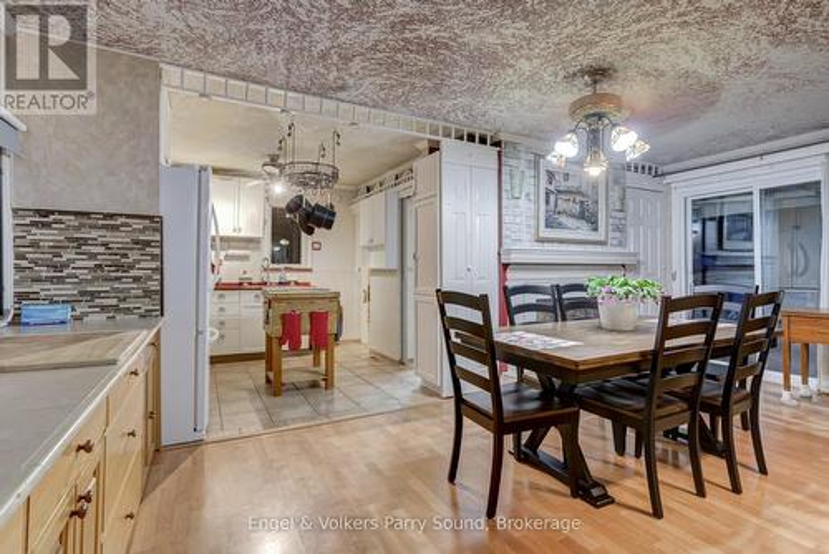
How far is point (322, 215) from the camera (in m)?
4.15
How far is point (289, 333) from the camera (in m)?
3.76
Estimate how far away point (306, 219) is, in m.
4.17
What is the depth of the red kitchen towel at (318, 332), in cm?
392.4
